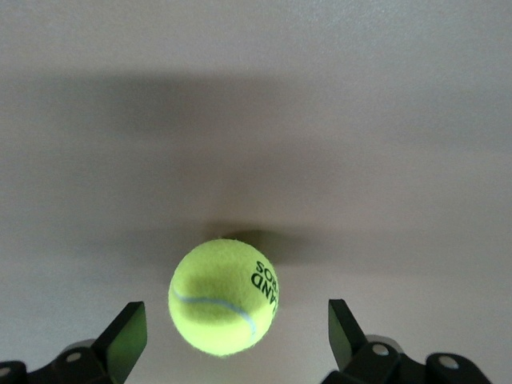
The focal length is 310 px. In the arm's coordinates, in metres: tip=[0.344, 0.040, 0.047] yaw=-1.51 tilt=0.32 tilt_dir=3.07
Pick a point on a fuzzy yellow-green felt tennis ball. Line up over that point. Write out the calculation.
Fuzzy yellow-green felt tennis ball: at (222, 297)
Going straight down, the gripper lands at: (237, 305)
Error right in the image: about -0.007 m
Error up in the image: about 0.008 m
Image right, in the arm's axes = (cos(yaw), sin(yaw)) = (cos(-1.51), sin(-1.51)) = (0.061, -0.998)
Image up, in the arm's axes = (-sin(yaw), cos(yaw)) = (0.998, 0.061)
Move = error right * image right + error up * image up = -0.007 * (0.061, -0.998) + 0.008 * (0.998, 0.061) = (0.008, 0.007) m
New position = tip + move = (0.344, 0.040) + (0.008, 0.007) = (0.352, 0.047) m
Length of the move = sqrt(0.008^2 + 0.007^2) = 0.011 m
Lined up before moving (within 0.02 m)? 0.011 < 0.02, so yes
